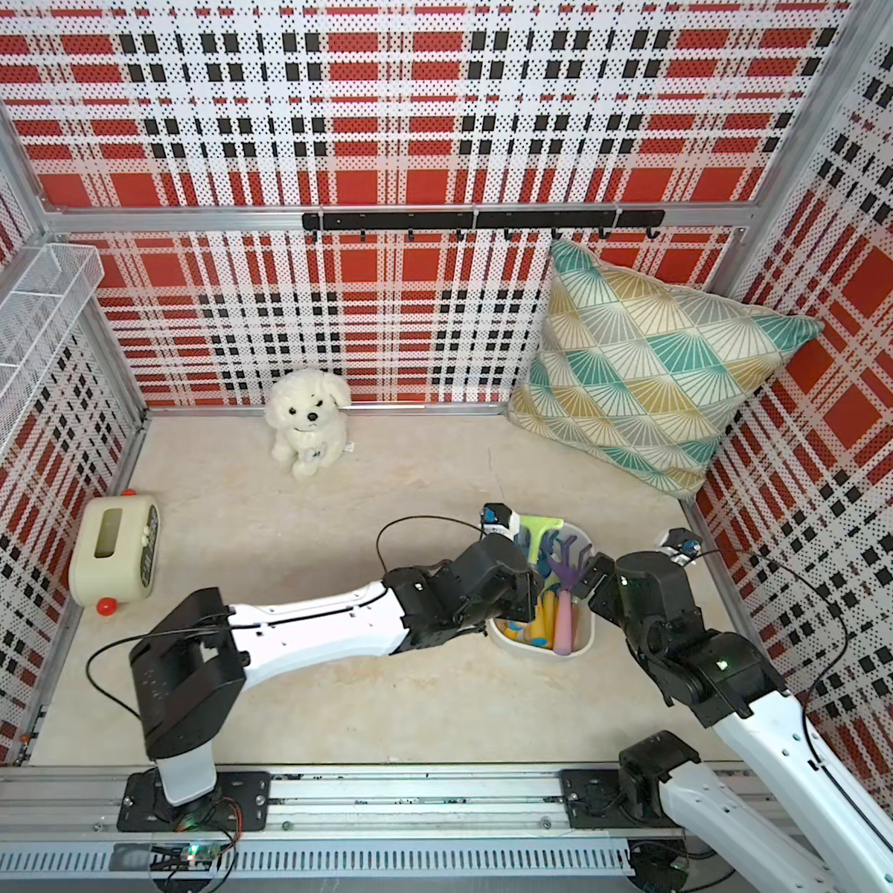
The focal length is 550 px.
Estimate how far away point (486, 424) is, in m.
1.226
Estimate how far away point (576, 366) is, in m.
0.999
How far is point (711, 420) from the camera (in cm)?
91.5
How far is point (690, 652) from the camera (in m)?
0.537
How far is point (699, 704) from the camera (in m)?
0.522
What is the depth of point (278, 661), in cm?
46.6
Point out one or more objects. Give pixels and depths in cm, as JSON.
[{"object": "teal yellow patterned pillow", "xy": [639, 370], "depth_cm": 92.4}, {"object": "white plush dog toy", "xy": [305, 411], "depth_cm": 99.5}]
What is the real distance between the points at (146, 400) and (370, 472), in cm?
56.2
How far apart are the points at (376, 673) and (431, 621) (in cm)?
35.1
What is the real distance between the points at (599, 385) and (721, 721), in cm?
61.2
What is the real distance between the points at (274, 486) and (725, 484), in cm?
87.8
